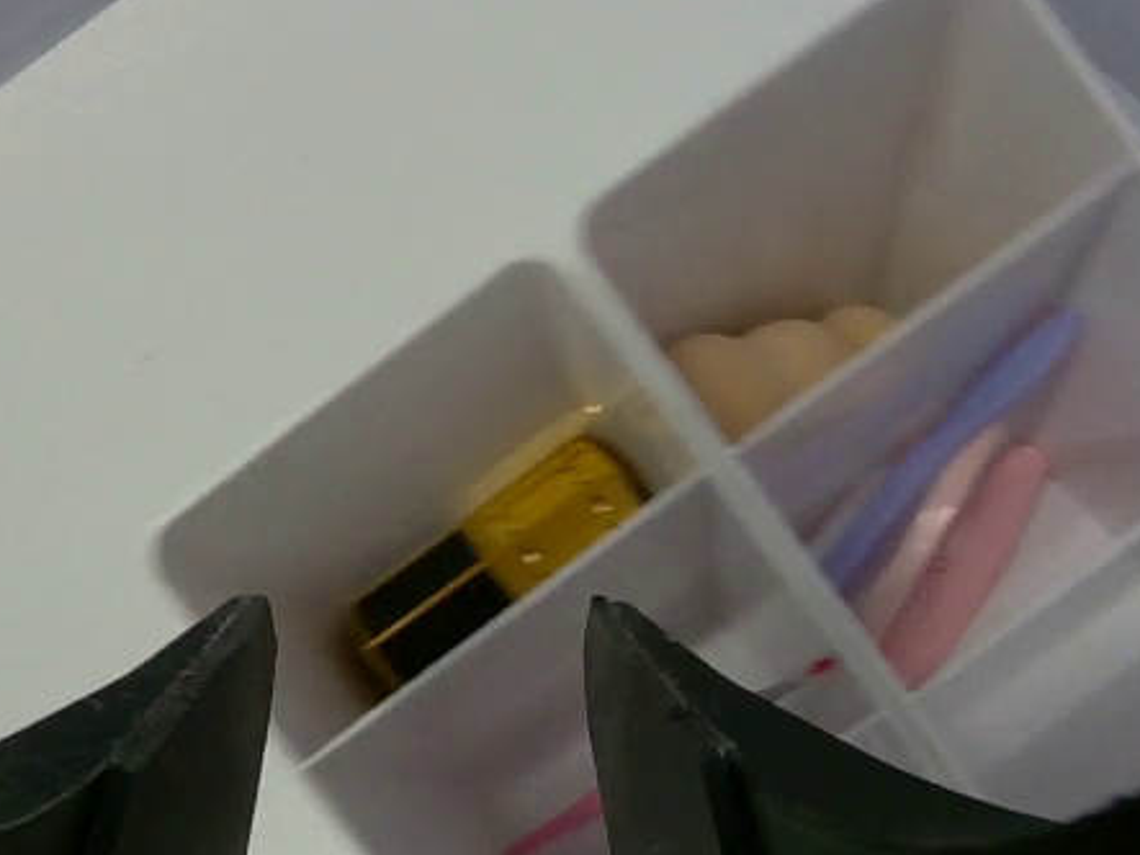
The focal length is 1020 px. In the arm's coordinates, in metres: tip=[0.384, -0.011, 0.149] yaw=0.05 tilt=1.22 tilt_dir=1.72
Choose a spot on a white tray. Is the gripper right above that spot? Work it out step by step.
White tray: pixel (847, 112)
Going straight down, the gripper lands at: (495, 674)
Error right in the image ≈ 0.078 m
Error up in the image ≈ 0.108 m
Image right, in the arm's axes = (cos(yaw), sin(yaw)) = (cos(0.05), sin(0.05)) = (0.999, 0.050)
Image up, in the arm's axes = (-sin(yaw), cos(yaw)) = (-0.050, 0.999)
Move = error right * image right + error up * image up = 0.078 * (0.999, 0.050) + 0.108 * (-0.050, 0.999) = (0.073, 0.112) m
Target = tip + move = (0.384, -0.011) + (0.073, 0.112) = (0.457, 0.101) m
Distance to move = sqrt(0.073^2 + 0.112^2) = 0.134 m
Lined up (within 0.02 m)? 0.134 >= 0.02, so no
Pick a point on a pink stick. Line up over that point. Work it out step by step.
Pink stick: pixel (968, 560)
Going straight down, the gripper lands at: (495, 674)
Error right in the image ≈ 0.106 m
Error up in the image ≈ 0.039 m
Image right, in the arm's axes = (cos(yaw), sin(yaw)) = (cos(0.05), sin(0.05)) = (0.999, 0.050)
Image up, in the arm's axes = (-sin(yaw), cos(yaw)) = (-0.050, 0.999)
Move = error right * image right + error up * image up = 0.106 * (0.999, 0.050) + 0.039 * (-0.050, 0.999) = (0.104, 0.044) m
Target = tip + move = (0.384, -0.011) + (0.104, 0.044) = (0.488, 0.033) m
Distance to move = sqrt(0.104^2 + 0.044^2) = 0.113 m
Lined up before the move (within 0.02 m)? 0.113 >= 0.02, so no
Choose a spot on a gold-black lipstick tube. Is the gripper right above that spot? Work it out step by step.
Gold-black lipstick tube: pixel (500, 552)
Going straight down, the gripper lands at: (495, 674)
Error right in the image ≈ -0.006 m
Error up in the image ≈ 0.036 m
Image right, in the arm's axes = (cos(yaw), sin(yaw)) = (cos(0.05), sin(0.05)) = (0.999, 0.050)
Image up, in the arm's axes = (-sin(yaw), cos(yaw)) = (-0.050, 0.999)
Move = error right * image right + error up * image up = -0.006 * (0.999, 0.050) + 0.036 * (-0.050, 0.999) = (-0.008, 0.036) m
Target = tip + move = (0.384, -0.011) + (-0.008, 0.036) = (0.376, 0.025) m
Distance to move = sqrt((-0.008)^2 + 0.036^2) = 0.037 m
Lined up (within 0.02 m)? 0.037 >= 0.02, so no
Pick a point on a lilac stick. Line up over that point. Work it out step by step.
Lilac stick: pixel (950, 446)
Going straight down, the gripper lands at: (495, 674)
Error right in the image ≈ 0.099 m
Error up in the image ≈ 0.057 m
Image right, in the arm's axes = (cos(yaw), sin(yaw)) = (cos(0.05), sin(0.05)) = (0.999, 0.050)
Image up, in the arm's axes = (-sin(yaw), cos(yaw)) = (-0.050, 0.999)
Move = error right * image right + error up * image up = 0.099 * (0.999, 0.050) + 0.057 * (-0.050, 0.999) = (0.096, 0.062) m
Target = tip + move = (0.384, -0.011) + (0.096, 0.062) = (0.480, 0.051) m
Distance to move = sqrt(0.096^2 + 0.062^2) = 0.114 m
Lined up before the move (within 0.02 m)? 0.114 >= 0.02, so no
